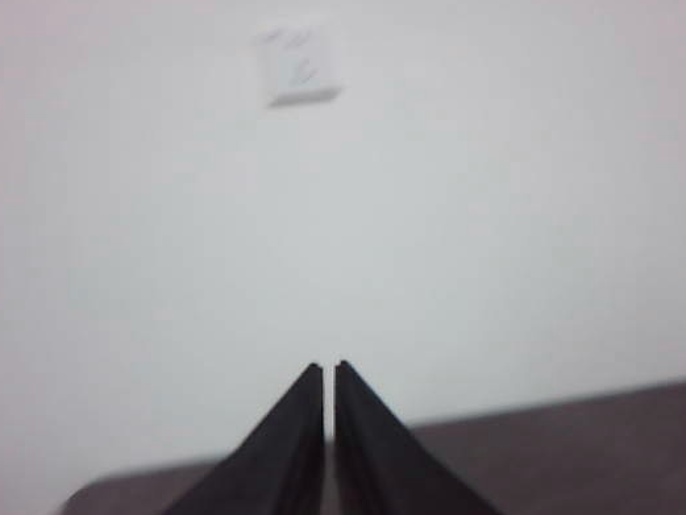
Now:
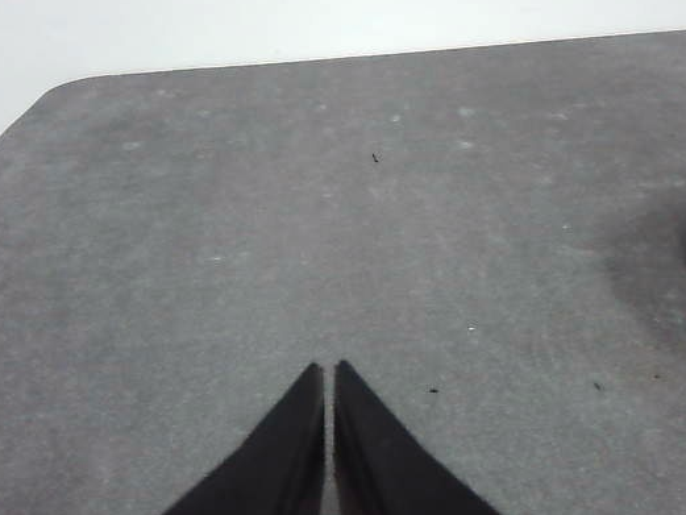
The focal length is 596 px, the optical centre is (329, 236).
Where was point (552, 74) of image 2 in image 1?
[498, 465]
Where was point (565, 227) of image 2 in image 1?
out of view
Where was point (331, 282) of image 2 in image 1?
out of view
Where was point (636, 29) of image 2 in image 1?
[561, 401]
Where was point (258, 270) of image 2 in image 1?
out of view
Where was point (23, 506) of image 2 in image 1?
out of view
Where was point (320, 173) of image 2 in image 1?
out of view
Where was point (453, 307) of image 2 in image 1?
out of view
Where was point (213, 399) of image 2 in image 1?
out of view
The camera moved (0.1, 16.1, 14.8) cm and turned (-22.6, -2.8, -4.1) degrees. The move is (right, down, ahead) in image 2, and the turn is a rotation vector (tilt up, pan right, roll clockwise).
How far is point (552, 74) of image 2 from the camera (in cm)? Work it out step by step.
In image 1: (498, 465)
Lens distortion: small
With the camera's turn undone = (498, 465) rotated by (22.6, 2.8, 4.1) degrees = (509, 233)
Shift in y = 233 - 74 = 159 px
Pixels from centre = 233 - 236 = -3 px
Depth = (focal length * move down - pixels from centre * move ahead) / shift = (596 * 16.1 - (-3) * 14.8) / 159 = (9595.6 - (-44.4)) / 159 = 9640 / 159 = 60.6 cm
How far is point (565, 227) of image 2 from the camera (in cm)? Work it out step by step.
In image 1: out of view, so can't triangulate
Estimated depth: about 37.8 cm
